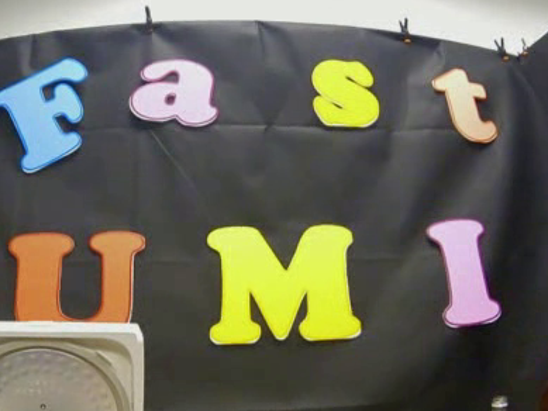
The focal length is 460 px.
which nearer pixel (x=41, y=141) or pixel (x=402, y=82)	pixel (x=41, y=141)
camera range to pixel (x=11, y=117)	99.5 centimeters
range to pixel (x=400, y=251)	99.8 centimeters
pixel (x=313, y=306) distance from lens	93.9 centimeters
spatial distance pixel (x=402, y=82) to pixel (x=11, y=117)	103.2 centimeters
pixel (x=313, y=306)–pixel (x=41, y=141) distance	78.0 centimeters
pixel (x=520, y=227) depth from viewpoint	101.9 centimeters
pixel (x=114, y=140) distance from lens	102.5 centimeters
